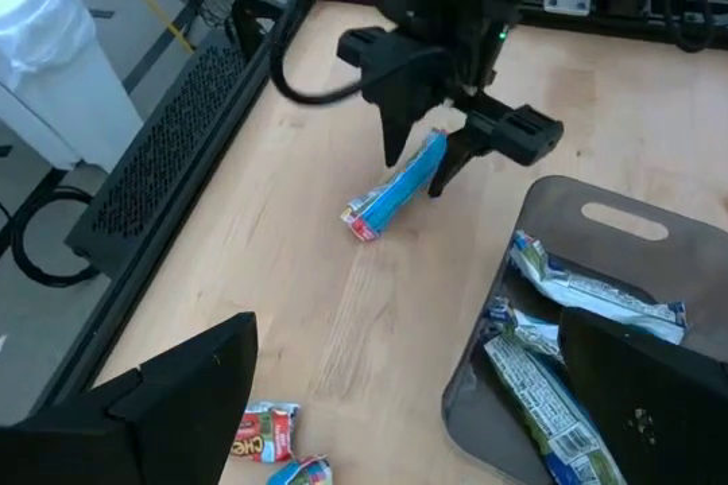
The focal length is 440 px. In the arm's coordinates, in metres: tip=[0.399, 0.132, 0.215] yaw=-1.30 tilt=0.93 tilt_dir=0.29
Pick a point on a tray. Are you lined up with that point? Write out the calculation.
Tray: pixel (690, 267)
Spot straight below the gripper: (394, 453)
Gap right in the picture ≈ 0.206 m
Gap up in the picture ≈ 0.105 m
Picture right, in the arm's axes = (cos(yaw), sin(yaw)) = (cos(-1.30), sin(-1.30)) = (0.267, -0.964)
Picture up, in the arm's axes = (-sin(yaw), cos(yaw)) = (0.964, 0.267)
Move = gap right × picture right + gap up × picture up = 0.206 × (0.267, -0.964) + 0.105 × (0.964, 0.267) = (0.156, -0.171) m
Target = tip + move = (0.399, 0.132) + (0.156, -0.171) = (0.555, -0.039) m
Length of the move = √(0.156² + (-0.171)²) = 0.231 m
Lined up (within 0.02 m)? 0.231 ≥ 0.02, so no
